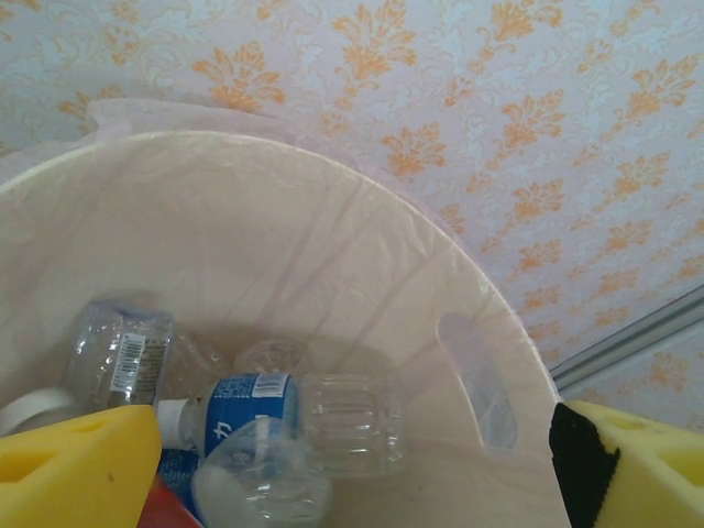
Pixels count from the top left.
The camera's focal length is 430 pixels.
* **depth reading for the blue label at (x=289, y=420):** 256 mm.
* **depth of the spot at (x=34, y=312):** 199 mm.
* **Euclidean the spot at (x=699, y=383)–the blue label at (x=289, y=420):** 594 mm.
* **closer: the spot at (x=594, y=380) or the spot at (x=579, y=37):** The spot at (x=579, y=37).
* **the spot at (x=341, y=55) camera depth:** 279 mm.
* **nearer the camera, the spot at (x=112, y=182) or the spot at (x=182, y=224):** The spot at (x=112, y=182).
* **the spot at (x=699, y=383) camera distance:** 568 mm.
